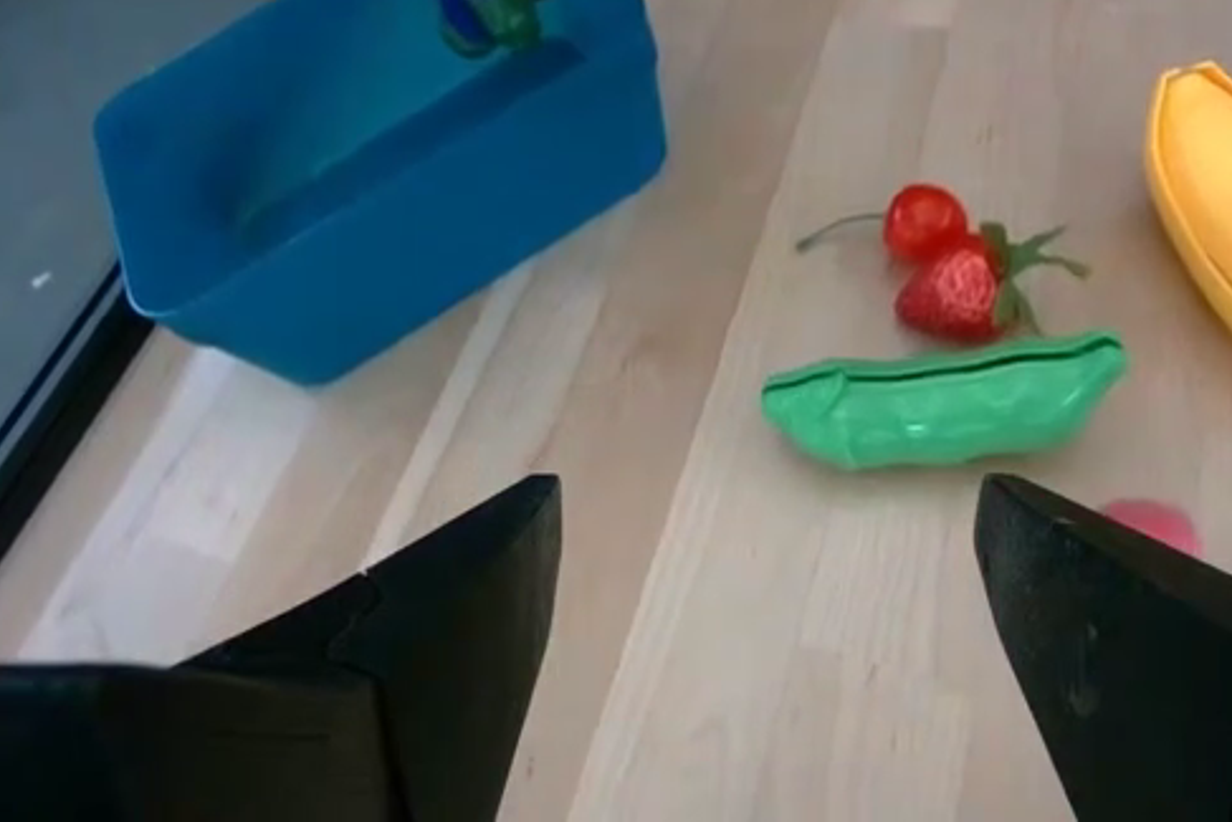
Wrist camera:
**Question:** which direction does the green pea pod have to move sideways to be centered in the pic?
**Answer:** left

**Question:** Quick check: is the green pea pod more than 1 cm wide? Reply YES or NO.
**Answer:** YES

